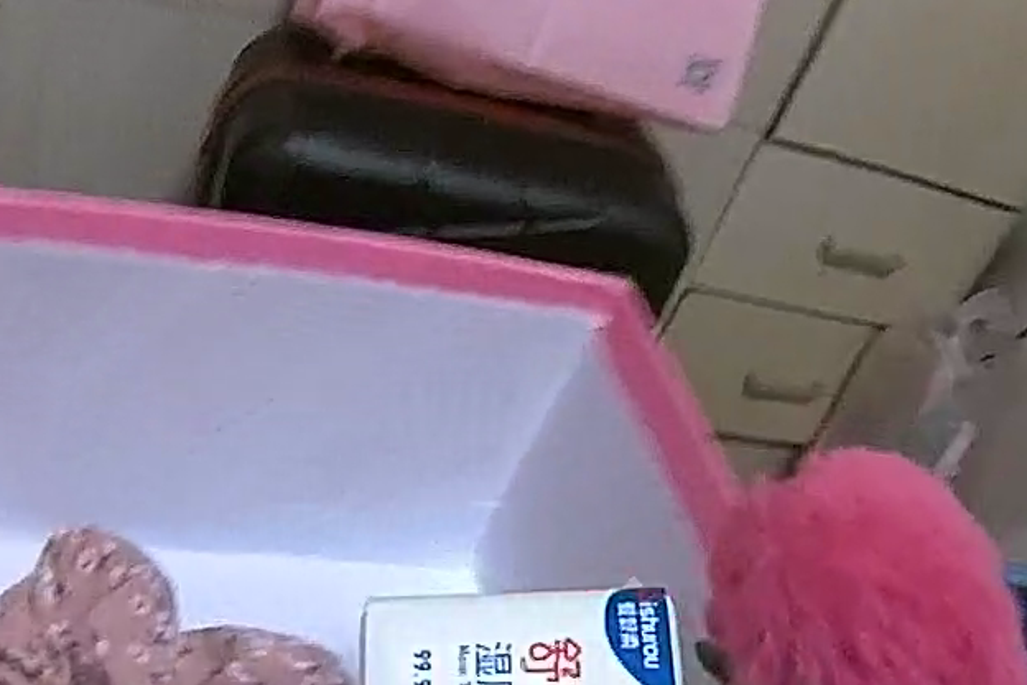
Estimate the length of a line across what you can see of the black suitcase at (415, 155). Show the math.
Real span ≈ 35.2 cm
Edges: (214, 109), (683, 217)
Apparent span = √((683 − 214)² + (217 − 109)²) = 481 px
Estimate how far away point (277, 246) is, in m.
0.26
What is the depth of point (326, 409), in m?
0.29
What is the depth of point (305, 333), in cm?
27.6
